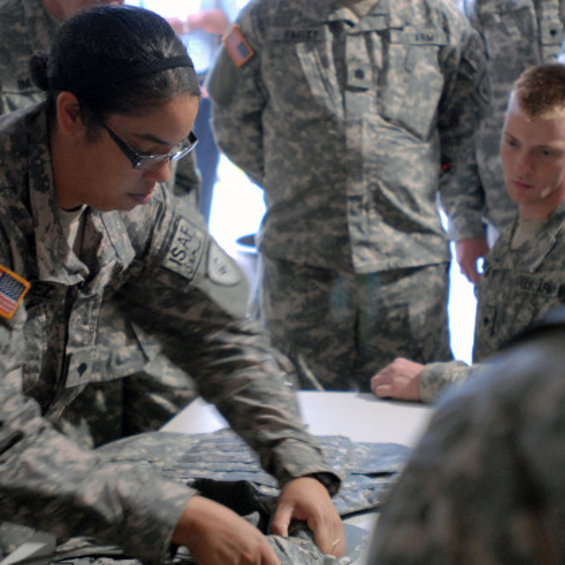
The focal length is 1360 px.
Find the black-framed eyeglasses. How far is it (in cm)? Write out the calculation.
Location: (151, 158)
Edges: (116, 145), (193, 149)
Span in pixels = √((193 - 116)² + (149 - 145)²) = 77 px
Real span ≈ 9.3 cm
Distance = focal length · real span / span in pixels = 1360 · 9.3 / 77 = 164.3 cm
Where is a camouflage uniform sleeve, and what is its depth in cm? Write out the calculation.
Location: (222, 342)
Edges: (155, 232), (335, 487)
Span in pixels = √((335 - 155)² + (487 - 232)²) = 312 px
Real span ≈ 40.8 cm
Distance = focal length · real span / span in pixels = 1360 · 40.8 / 312 = 177.8 cm
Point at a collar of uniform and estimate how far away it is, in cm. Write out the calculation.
Location: (49, 210)
Edges: (36, 106), (61, 283)
Span in pixels = √((61 - 36)² + (283 - 106)²) = 179 px
Real span ≈ 21.1 cm
Distance = focal length · real span / span in pixels = 1360 · 21.1 / 179 = 160.3 cm
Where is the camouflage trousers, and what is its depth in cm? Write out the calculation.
Location: (353, 319)
Edges: (256, 316), (447, 322)
Span in pixels = √((447 - 256)² + (322 - 316)²) = 191 px
Real span ≈ 36.8 cm
Distance = focal length · real span / span in pixels = 1360 · 36.8 / 191 = 262.0 cm
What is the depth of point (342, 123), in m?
2.541
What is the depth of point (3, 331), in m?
1.512
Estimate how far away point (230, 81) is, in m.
2.658
